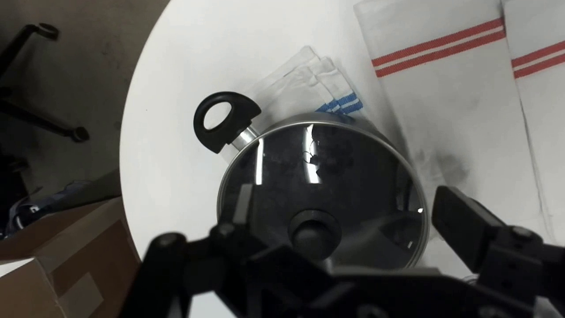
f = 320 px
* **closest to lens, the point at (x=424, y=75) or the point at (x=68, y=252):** the point at (x=424, y=75)
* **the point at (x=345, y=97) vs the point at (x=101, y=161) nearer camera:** the point at (x=345, y=97)
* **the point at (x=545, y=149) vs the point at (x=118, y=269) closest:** the point at (x=545, y=149)
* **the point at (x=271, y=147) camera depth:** 37.1 centimeters
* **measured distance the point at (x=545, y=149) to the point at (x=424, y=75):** 18.1 centimeters
